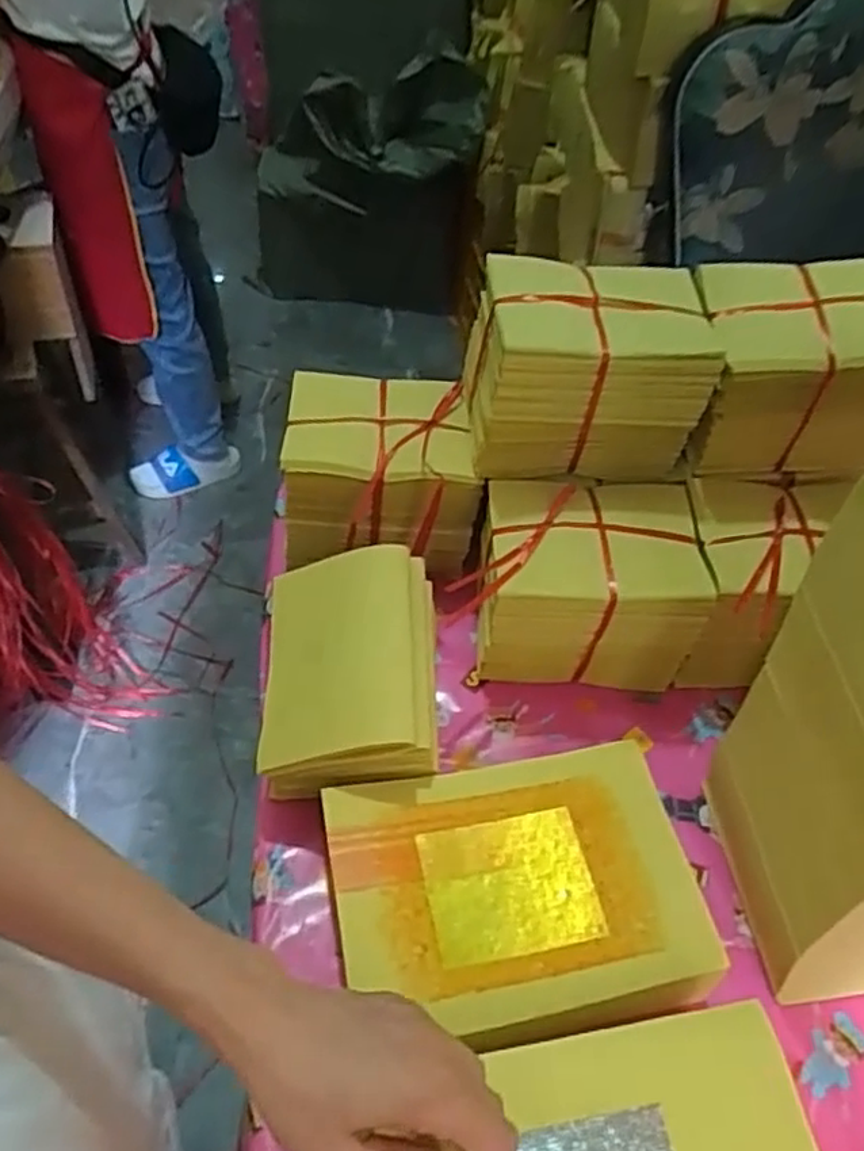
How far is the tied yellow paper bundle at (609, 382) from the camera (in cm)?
66.3
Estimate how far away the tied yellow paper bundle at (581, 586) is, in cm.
68.2
